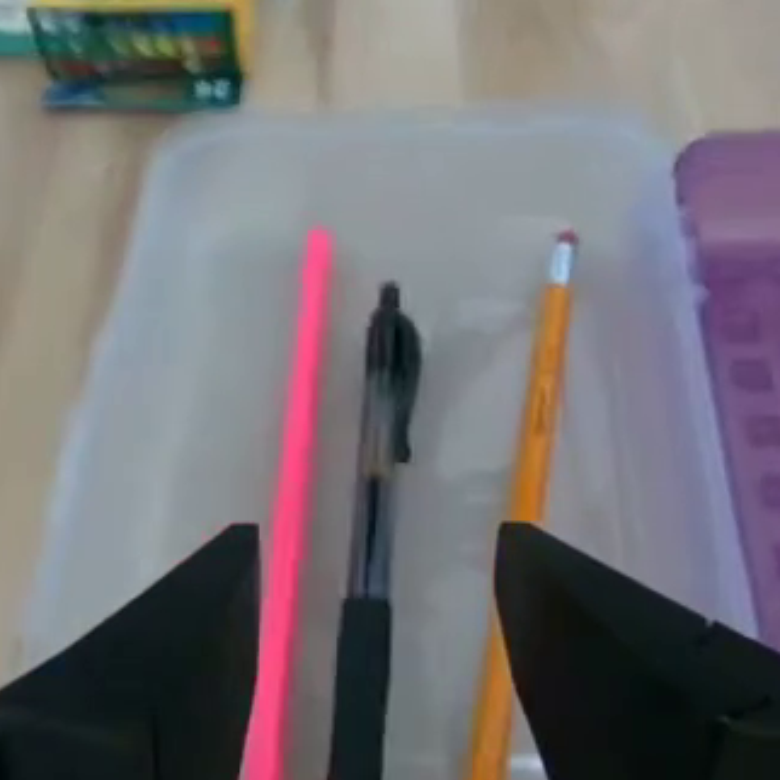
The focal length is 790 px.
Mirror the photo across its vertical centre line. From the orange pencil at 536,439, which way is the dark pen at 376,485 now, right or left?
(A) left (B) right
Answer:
B
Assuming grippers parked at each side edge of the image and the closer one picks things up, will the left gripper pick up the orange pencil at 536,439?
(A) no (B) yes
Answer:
A
